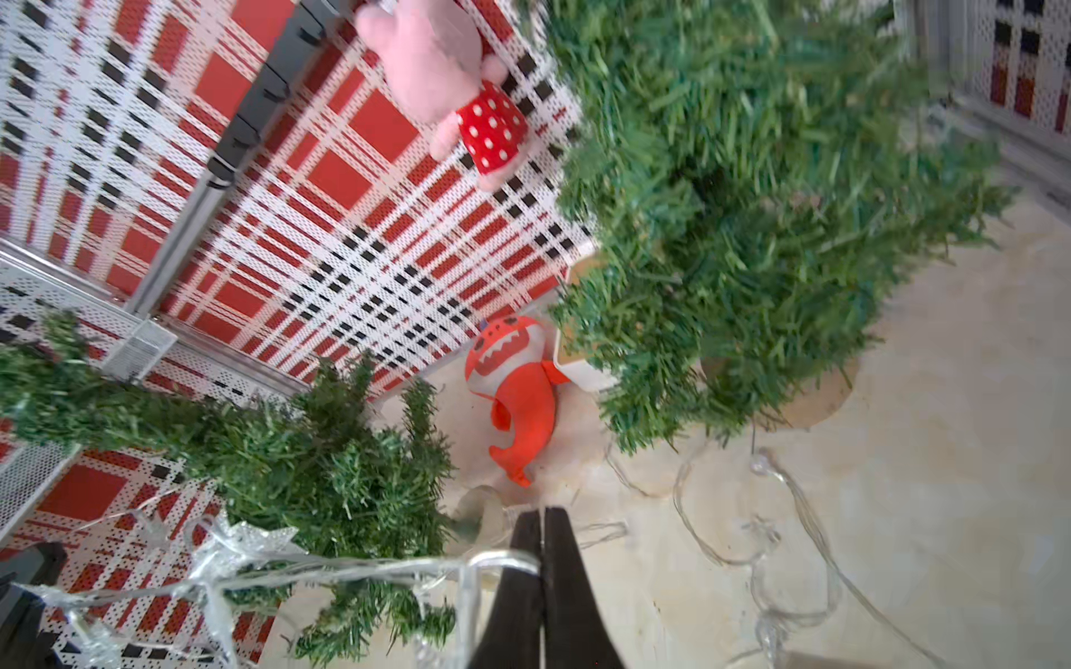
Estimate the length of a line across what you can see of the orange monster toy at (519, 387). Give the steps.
True size ≈ 18.1 cm
Edge pixels: (497, 319), (540, 450)
Size in pixels = √((540 - 497)² + (450 - 319)²) = 138 px
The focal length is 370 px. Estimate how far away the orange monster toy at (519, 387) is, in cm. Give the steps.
Distance from the camera = focal length · true size / size in pixels = 370 · 18.1 / 138 = 48.5 cm
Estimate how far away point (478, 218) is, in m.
0.62
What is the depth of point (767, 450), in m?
0.32
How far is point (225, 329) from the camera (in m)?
0.78
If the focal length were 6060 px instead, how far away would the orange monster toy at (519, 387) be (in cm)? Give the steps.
Distance from the camera = focal length · true size / size in pixels = 6060 · 18.1 / 138 = 794.8 cm
